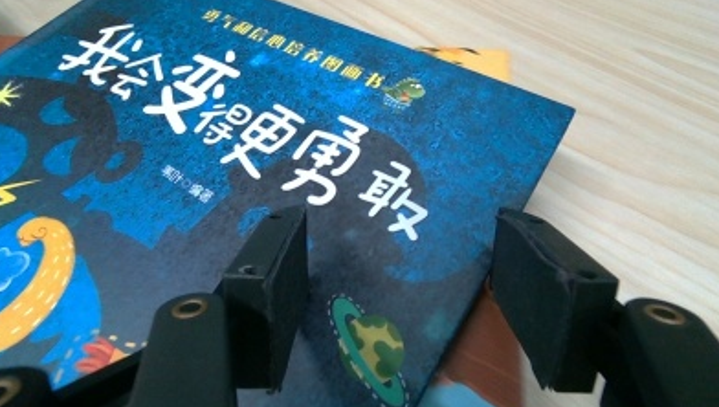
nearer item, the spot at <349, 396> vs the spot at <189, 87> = spot at <349, 396>
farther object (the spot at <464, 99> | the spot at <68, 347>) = spot at <464, 99>
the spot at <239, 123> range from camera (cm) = 13.1
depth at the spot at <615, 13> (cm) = 20.1
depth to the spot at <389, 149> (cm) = 11.9
